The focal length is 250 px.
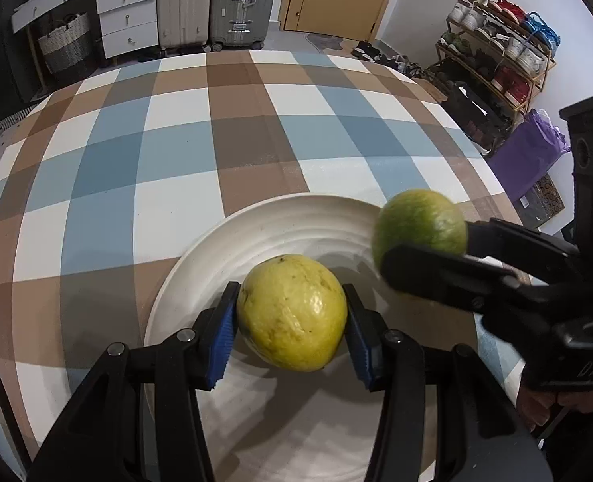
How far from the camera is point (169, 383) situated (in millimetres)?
55

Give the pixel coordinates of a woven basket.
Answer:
(66, 42)

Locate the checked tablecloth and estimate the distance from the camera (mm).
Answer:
(177, 133), 181 mm

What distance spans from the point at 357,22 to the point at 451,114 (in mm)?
1674

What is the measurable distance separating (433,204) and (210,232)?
108mm

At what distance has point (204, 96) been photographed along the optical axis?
0.211 meters

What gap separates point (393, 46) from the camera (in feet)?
5.137

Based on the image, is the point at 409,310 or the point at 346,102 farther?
the point at 346,102

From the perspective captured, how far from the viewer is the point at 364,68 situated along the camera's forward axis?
327 millimetres

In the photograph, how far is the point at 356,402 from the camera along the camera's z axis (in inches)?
4.72

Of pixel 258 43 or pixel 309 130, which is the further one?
pixel 258 43

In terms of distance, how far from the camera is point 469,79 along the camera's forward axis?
0.948 m

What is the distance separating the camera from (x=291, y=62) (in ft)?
0.923

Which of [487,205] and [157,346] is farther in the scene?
[487,205]

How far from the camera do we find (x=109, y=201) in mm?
142

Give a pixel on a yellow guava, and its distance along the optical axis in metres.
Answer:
(291, 312), 0.089 metres

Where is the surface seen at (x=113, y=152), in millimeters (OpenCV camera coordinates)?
(-159, -74, 159)

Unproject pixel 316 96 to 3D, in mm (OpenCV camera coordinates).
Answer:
(24, -165, 247)

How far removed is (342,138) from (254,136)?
8.5 centimetres

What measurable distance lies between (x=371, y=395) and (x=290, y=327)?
3.39 inches
